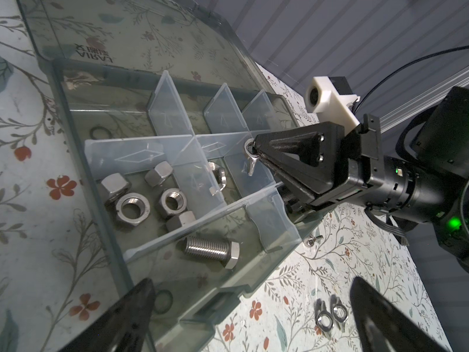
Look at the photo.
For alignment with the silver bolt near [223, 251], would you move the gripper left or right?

Left.

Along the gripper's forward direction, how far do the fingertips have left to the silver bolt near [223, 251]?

2.8 inches.

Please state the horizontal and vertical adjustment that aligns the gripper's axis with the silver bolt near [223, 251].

Left by 1.0 inches, then down by 2.1 inches.

